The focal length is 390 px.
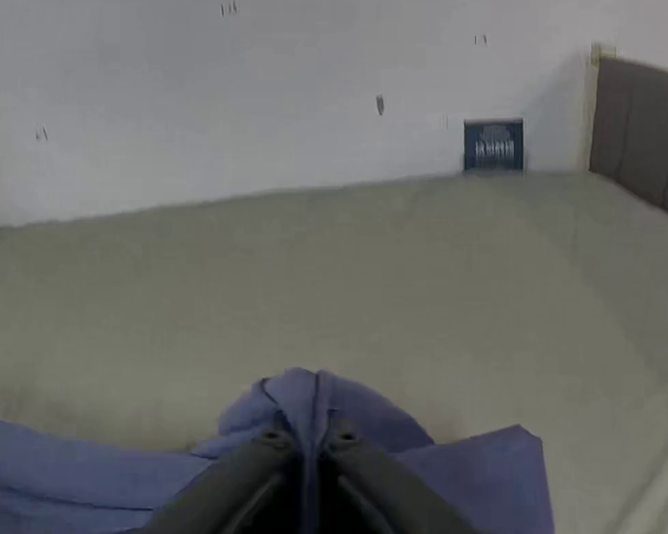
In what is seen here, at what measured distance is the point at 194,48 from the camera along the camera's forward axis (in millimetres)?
795

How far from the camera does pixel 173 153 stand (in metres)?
0.94

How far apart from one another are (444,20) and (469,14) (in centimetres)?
6.8

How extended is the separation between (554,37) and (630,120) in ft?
1.00

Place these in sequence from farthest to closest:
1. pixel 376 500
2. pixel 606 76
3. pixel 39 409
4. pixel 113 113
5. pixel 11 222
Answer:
pixel 11 222 → pixel 113 113 → pixel 606 76 → pixel 39 409 → pixel 376 500

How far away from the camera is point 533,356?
1.386 ft

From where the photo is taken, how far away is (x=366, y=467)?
0.08 metres

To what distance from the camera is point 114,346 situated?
0.51 m

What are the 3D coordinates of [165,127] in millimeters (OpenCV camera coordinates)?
(-436, -360, 896)

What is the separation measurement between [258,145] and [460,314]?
0.68 m

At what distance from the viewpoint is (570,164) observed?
982 mm

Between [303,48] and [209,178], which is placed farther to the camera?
[209,178]

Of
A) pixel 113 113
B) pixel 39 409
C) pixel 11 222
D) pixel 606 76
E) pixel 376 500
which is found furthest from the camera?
pixel 11 222

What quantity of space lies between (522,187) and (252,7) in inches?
29.89

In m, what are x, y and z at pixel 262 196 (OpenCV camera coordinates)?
(-0.180, -0.178, 0.950)

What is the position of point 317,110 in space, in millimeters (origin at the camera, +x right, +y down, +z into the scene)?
(-38, -383, 898)

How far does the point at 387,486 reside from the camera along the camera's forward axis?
73 mm

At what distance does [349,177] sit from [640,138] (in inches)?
28.68

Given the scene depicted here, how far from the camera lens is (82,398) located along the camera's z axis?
1.389ft

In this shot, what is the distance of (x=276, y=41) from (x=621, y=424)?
95.8 centimetres

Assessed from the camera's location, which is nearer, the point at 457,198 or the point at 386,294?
the point at 386,294

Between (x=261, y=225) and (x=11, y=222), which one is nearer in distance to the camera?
(x=261, y=225)

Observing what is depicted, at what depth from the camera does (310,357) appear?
47.3cm
